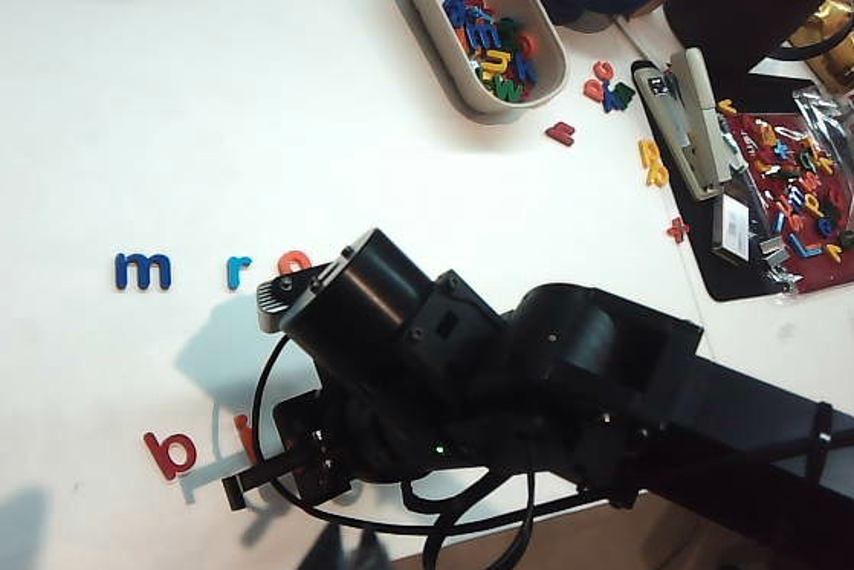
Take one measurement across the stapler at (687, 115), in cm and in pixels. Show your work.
Actual size ~ 14.5 cm
Opposite edges: (669, 71), (719, 194)
Size in pixels = sqrt((719 - 669)**2 + (194 - 71)**2) = 133 px
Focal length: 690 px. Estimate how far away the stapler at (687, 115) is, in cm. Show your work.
Depth = focal length * actual size / size in pixels = 690 * 14.5 / 133 = 75.2 cm
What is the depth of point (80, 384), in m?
0.42
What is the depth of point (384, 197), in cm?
56.8
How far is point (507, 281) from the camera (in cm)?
59.9
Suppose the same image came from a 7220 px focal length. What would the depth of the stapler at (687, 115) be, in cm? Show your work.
Depth = focal length * actual size / size in pixels = 7220 * 14.5 / 133 = 787.1 cm
